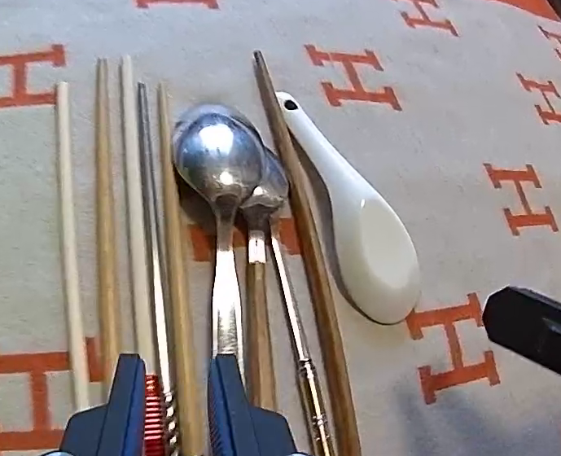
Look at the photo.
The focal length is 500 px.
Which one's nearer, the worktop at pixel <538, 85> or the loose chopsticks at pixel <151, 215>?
the loose chopsticks
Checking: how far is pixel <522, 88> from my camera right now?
33.1cm
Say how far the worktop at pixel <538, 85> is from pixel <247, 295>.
29.5cm
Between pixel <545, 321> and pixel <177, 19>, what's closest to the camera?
pixel <545, 321>
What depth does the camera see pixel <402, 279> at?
21.3cm
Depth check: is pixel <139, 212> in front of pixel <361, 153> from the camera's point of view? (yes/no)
yes
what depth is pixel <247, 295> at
19.8cm
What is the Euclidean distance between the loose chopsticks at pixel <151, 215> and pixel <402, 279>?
11.0cm
